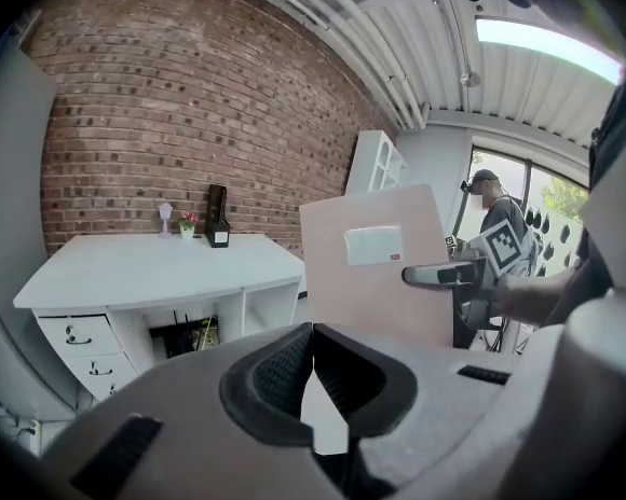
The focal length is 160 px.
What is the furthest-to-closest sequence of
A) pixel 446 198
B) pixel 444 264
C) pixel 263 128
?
pixel 446 198 > pixel 263 128 > pixel 444 264

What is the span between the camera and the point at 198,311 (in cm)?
97.5

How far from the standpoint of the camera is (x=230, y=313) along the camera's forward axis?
80.9cm

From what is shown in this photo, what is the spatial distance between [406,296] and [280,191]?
1.151m

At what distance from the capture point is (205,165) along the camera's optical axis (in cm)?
76.4

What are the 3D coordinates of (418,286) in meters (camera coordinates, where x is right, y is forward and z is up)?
(0.160, 0.222, -0.055)

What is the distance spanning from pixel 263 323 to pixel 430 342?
1.210 m

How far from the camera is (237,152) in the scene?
0.858 m

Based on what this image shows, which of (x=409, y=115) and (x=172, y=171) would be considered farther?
(x=409, y=115)

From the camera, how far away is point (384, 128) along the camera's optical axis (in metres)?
1.798

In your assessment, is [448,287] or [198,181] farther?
[198,181]

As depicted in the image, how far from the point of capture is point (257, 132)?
880 mm

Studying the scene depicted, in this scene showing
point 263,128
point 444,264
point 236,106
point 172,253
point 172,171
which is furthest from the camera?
point 263,128

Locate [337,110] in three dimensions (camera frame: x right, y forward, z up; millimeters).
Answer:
(230, 1204, 1273)

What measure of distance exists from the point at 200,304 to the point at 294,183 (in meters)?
1.147

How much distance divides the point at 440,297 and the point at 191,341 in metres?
1.349

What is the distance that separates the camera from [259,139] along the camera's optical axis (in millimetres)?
911

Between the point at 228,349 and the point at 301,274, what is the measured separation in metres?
0.708

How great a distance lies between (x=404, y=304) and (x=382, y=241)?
104 mm

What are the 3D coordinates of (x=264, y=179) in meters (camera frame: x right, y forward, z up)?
(-0.335, 1.058, 0.496)

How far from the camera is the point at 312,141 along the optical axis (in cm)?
118.6

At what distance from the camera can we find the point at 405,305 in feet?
0.746
